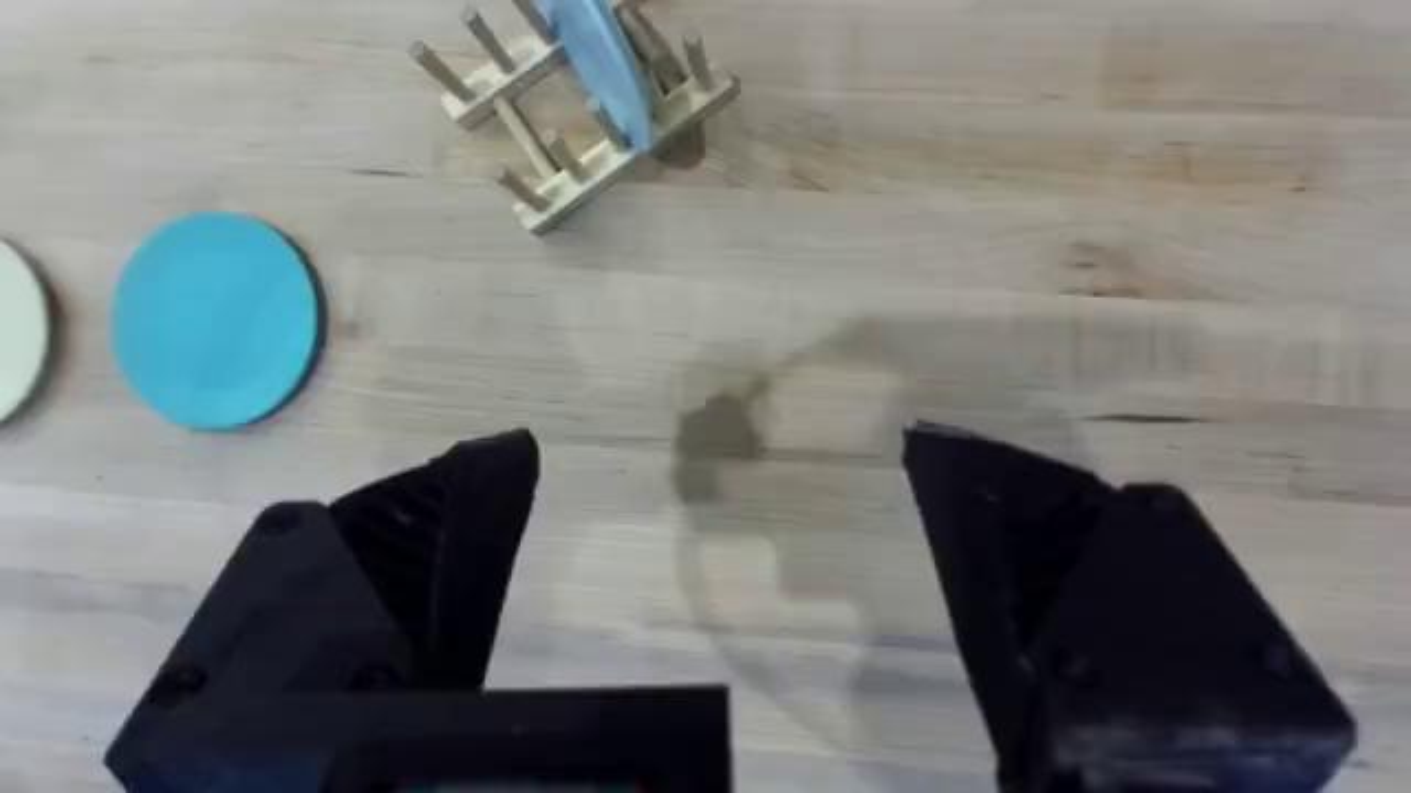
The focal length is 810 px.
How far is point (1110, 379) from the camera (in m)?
0.392
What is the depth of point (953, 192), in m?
0.399
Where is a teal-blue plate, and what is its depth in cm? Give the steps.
Position in the image: (214, 320)
Edges: (219, 212), (219, 430)
Size in the image = 430 − 212 = 218 px
Actual size ≈ 11.6 cm
Depth = focal length × actual size / size in the image = 810 × 11.6 / 218 = 43.1 cm
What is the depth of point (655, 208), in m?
0.413
